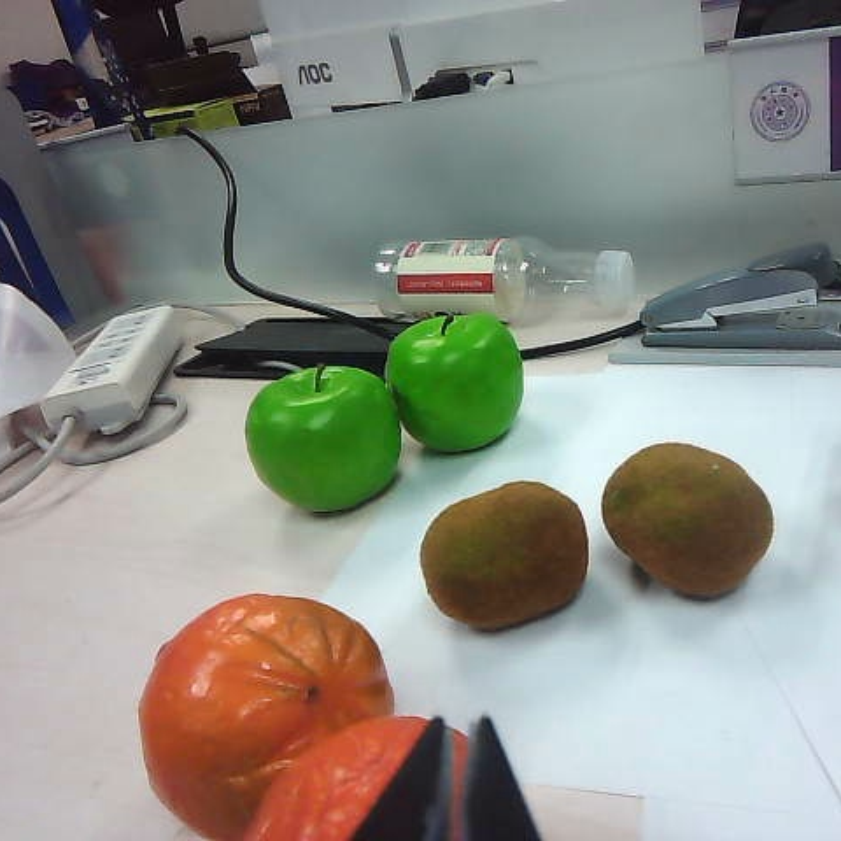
**Question:** Find: distance between gripper tips and the white sheet at (806, 664). (Unit: cm) A rough figure will do.
**Answer:** 23 cm

